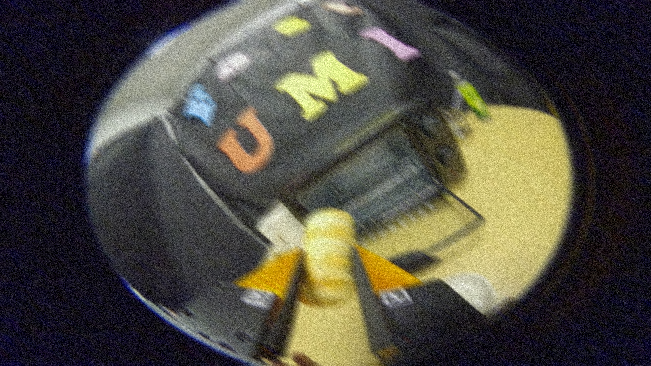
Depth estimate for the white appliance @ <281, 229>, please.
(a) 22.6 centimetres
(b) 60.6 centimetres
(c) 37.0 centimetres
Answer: (c) 37.0 centimetres
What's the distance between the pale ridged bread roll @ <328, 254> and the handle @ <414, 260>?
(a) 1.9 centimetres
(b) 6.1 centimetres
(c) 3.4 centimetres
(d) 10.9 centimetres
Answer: (d) 10.9 centimetres
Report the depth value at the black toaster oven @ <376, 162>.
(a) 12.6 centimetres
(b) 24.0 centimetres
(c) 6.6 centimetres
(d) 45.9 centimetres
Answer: (d) 45.9 centimetres
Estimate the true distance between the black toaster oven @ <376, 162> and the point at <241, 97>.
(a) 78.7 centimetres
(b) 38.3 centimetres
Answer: (a) 78.7 centimetres
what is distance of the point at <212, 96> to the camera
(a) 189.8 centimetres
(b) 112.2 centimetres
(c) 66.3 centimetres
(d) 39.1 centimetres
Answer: (c) 66.3 centimetres
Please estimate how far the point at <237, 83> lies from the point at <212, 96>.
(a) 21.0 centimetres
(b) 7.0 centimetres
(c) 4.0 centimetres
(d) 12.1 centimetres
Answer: (a) 21.0 centimetres
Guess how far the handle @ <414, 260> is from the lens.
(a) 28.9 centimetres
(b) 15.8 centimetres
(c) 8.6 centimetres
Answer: (b) 15.8 centimetres
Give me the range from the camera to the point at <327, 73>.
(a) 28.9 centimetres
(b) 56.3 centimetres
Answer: (b) 56.3 centimetres
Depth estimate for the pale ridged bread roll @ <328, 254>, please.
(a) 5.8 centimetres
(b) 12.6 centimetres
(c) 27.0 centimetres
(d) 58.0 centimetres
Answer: (b) 12.6 centimetres
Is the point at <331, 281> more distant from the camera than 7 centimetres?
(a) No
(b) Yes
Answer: (b) Yes
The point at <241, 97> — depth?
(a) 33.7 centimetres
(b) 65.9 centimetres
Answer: (b) 65.9 centimetres
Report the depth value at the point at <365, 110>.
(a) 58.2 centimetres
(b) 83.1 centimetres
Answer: (a) 58.2 centimetres
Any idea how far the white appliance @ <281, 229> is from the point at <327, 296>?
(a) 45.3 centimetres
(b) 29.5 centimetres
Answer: (b) 29.5 centimetres
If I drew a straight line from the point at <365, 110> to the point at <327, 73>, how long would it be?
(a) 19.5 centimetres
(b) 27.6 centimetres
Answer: (b) 27.6 centimetres
